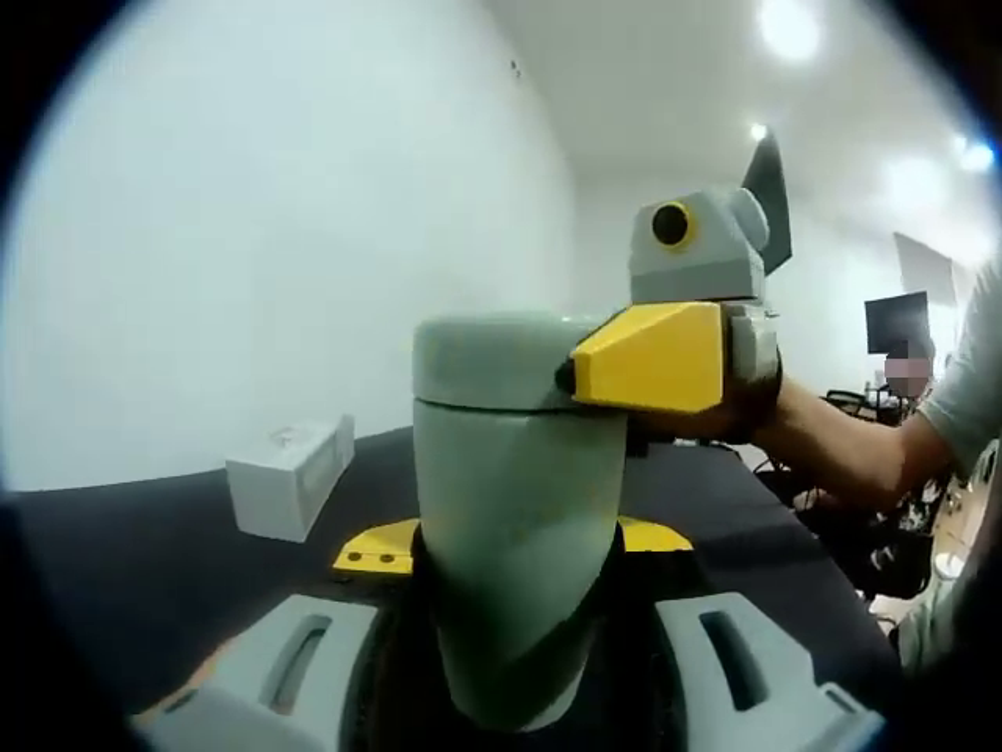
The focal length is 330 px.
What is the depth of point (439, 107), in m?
0.682
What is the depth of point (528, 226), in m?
1.333
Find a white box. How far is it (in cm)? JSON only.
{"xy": [284, 478], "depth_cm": 20.0}
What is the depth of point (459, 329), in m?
0.071
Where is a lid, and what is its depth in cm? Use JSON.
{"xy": [486, 361], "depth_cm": 6.9}
